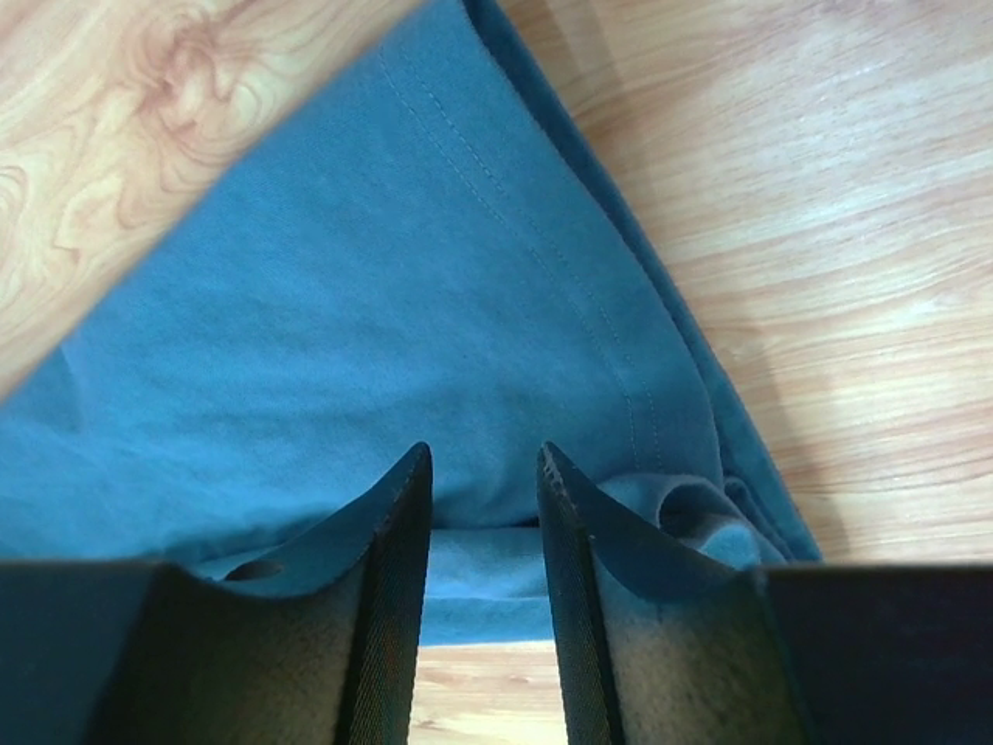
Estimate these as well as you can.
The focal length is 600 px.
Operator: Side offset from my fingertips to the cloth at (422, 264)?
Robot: 0.6 inches to the left.
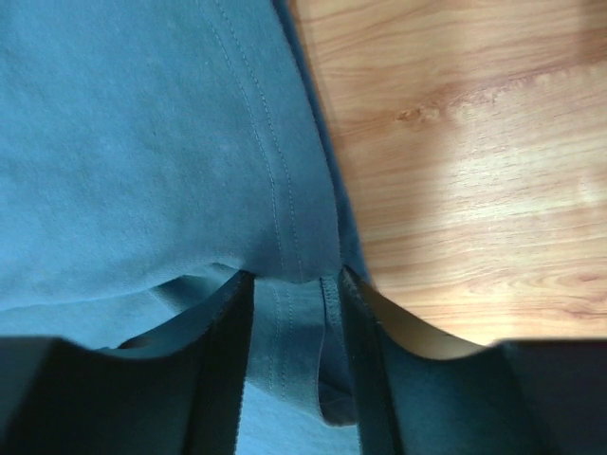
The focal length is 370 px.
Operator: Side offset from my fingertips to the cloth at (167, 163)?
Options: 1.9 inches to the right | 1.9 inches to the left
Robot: 1.9 inches to the left
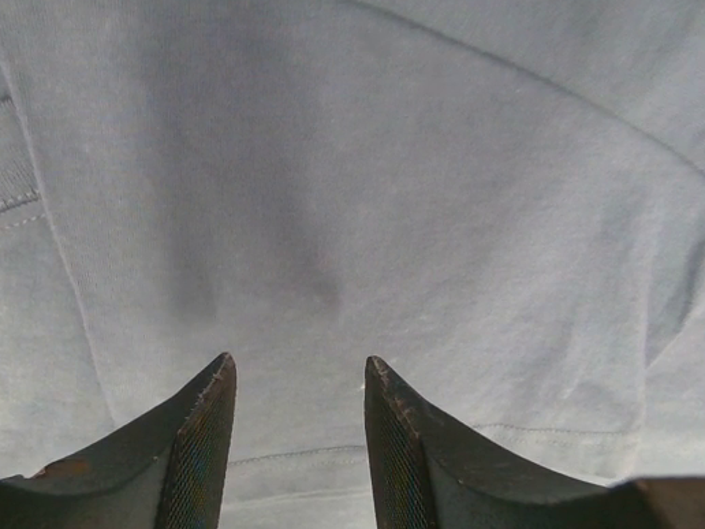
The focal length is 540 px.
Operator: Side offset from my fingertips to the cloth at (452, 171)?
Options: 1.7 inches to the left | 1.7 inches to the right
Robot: 1.7 inches to the right
